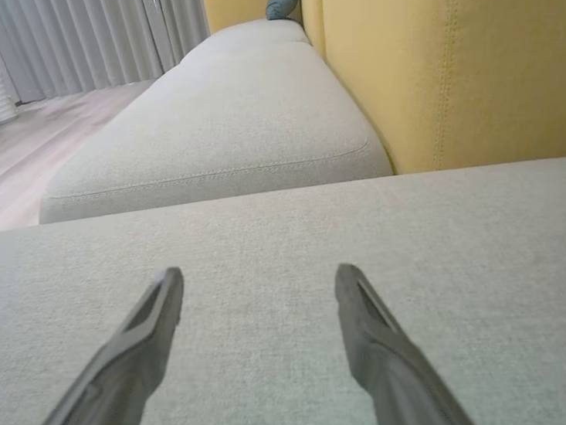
Prompt: Which is closest to the camera between the spot at pixel column 388, row 181 and the spot at pixel column 242, row 75? Answer in a sentence.
Response: Pretty sure it's the spot at pixel column 388, row 181.

Prompt: More than 8 centimeters between the camera and the spot at pixel column 476, row 338? Reply YES or NO.
Response: YES

Prompt: Estimate the camera's range to the spot at pixel column 563, row 171. [cm] Tell me briefly.
Response: About 34.9 centimeters from the camera.

